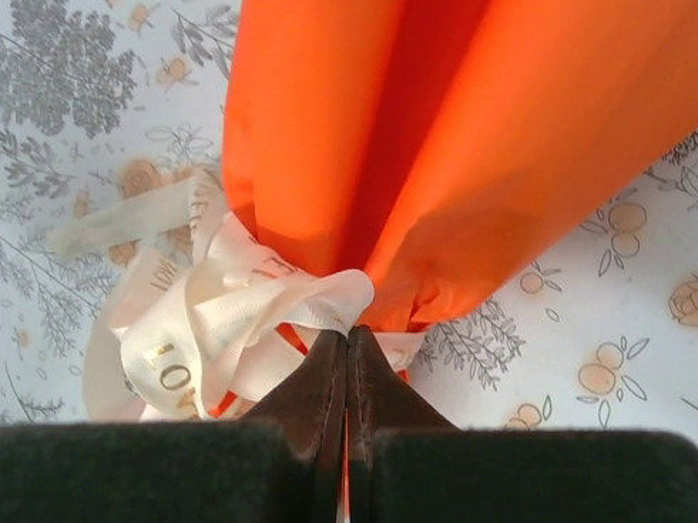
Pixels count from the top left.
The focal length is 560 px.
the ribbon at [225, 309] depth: 0.159m
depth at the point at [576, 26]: 0.140m
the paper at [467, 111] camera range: 0.157m
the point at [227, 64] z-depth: 0.294m
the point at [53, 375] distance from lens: 0.351m
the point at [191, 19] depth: 0.307m
